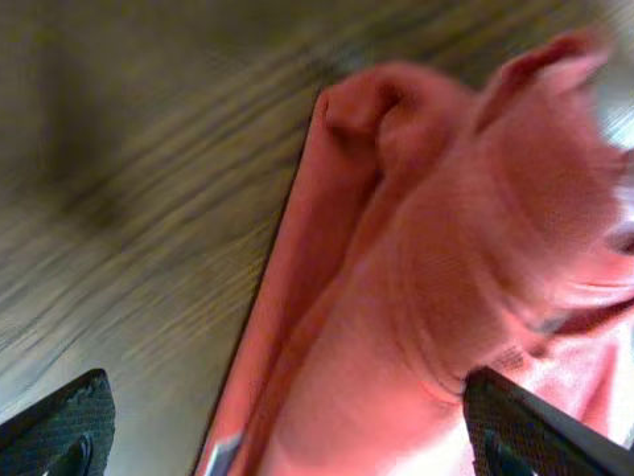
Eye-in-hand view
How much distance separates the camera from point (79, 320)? The camera sees point (79, 320) at a depth of 0.111 metres.
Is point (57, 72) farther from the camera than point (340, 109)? No
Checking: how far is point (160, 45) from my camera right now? Measured from the camera, point (160, 45) is 0.104 metres away.
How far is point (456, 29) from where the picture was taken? As far as I can tell, point (456, 29) is 0.147 metres from the camera.
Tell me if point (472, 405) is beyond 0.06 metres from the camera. Yes
